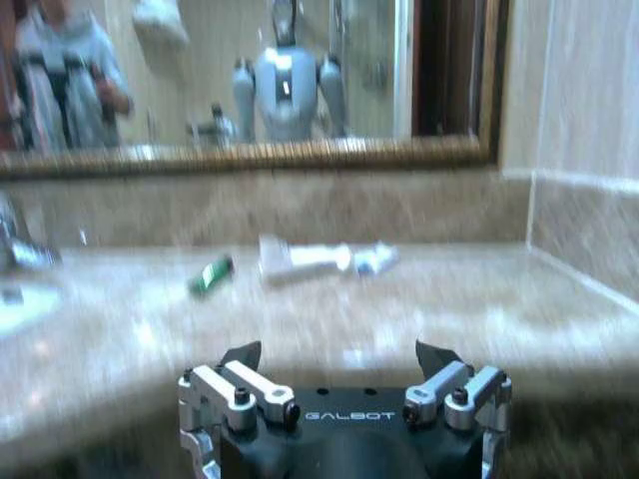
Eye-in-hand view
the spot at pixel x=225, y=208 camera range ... 74 centimeters
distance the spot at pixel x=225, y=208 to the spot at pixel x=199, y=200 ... 6 centimeters
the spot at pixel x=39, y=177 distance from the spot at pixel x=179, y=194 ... 34 centimeters
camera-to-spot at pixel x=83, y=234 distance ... 77 centimeters
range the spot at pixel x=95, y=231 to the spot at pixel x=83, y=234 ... 3 centimeters
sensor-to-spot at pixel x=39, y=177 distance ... 76 centimeters
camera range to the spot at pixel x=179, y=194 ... 74 centimeters
